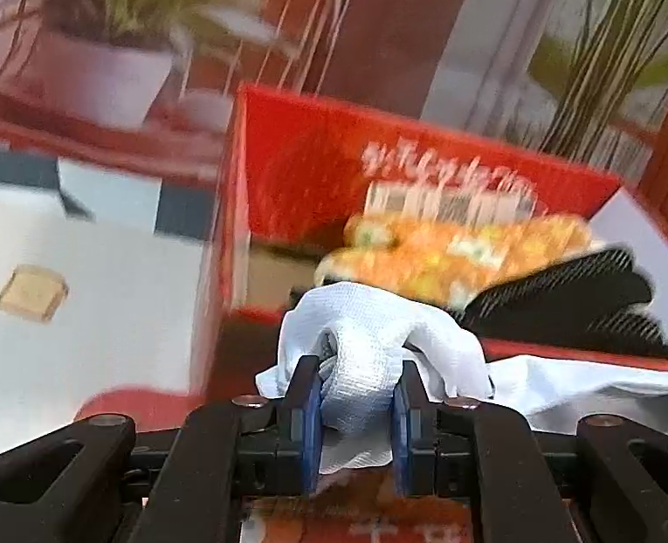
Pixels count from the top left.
[request] The point at x=429, y=27 and the point at x=80, y=195: which is further from the camera?
[reply] point at x=429, y=27
[request] The point at x=79, y=360 and the point at x=3, y=13: which is further from the camera?
[reply] point at x=3, y=13
[request] The point at x=133, y=133 and the point at x=547, y=328: which is further from the camera?
[reply] point at x=133, y=133
[request] What distance separates the point at x=645, y=5 from the camera? (in metres) A rough figure will do. Number only.
[reply] 0.56
[request] What's the length of the vector from the point at x=80, y=195 to the point at x=547, y=328? (in metres) A rough figure will do. Number only.
[reply] 0.35
